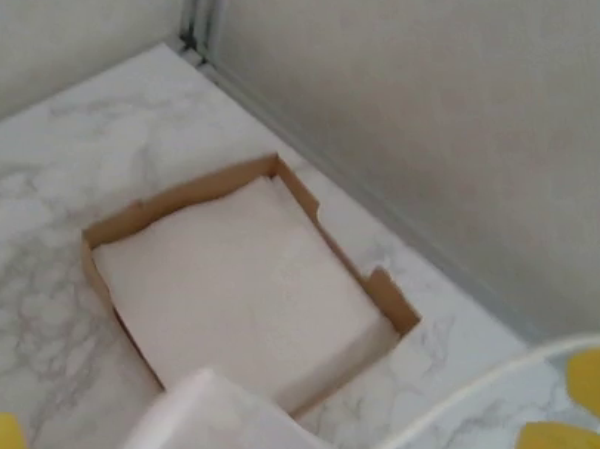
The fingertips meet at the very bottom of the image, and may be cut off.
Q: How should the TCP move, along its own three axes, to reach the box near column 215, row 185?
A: 5.3 cm left, 12.2 cm down, 42.6 cm forward.
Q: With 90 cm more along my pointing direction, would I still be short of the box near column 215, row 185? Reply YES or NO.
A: NO.
